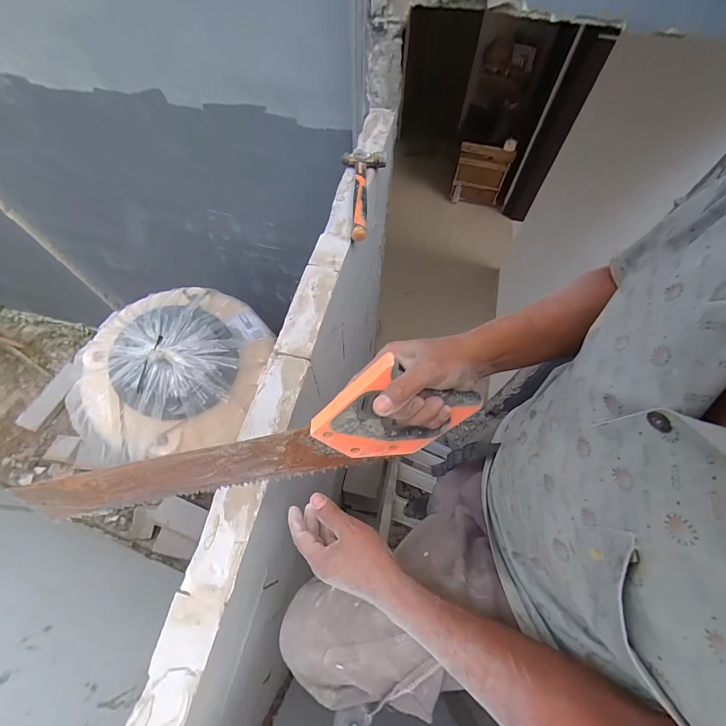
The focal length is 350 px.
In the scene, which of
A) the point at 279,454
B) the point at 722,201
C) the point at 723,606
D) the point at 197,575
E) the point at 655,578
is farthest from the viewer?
the point at 197,575

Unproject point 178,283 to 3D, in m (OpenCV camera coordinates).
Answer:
(-1.124, -0.485, 2.136)

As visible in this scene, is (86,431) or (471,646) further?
(86,431)

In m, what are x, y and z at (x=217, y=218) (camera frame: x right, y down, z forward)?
(-0.641, -0.639, 1.546)

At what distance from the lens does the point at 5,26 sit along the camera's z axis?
101.2cm

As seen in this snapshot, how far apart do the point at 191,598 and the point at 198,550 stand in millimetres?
59

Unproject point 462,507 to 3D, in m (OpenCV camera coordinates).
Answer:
(0.156, 0.226, 0.549)

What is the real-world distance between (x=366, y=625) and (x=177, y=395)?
3.544 ft

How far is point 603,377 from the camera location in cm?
25.8

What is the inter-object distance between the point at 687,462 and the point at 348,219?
757mm

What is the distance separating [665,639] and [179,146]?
5.457 ft

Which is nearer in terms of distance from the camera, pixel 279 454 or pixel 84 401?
pixel 279 454

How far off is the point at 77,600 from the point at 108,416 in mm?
661

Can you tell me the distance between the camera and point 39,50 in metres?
1.06

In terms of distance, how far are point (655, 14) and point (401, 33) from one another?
1.708ft

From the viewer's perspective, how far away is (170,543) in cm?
236.6

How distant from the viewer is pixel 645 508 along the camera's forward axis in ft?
0.65

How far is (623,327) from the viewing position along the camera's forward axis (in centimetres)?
26.1

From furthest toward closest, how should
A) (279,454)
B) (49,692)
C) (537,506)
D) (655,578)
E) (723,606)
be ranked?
(49,692)
(279,454)
(537,506)
(655,578)
(723,606)

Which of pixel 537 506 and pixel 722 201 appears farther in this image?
pixel 537 506

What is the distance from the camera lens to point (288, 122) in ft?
3.54

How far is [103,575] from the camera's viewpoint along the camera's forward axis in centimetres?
150.2

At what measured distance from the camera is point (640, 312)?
253 mm
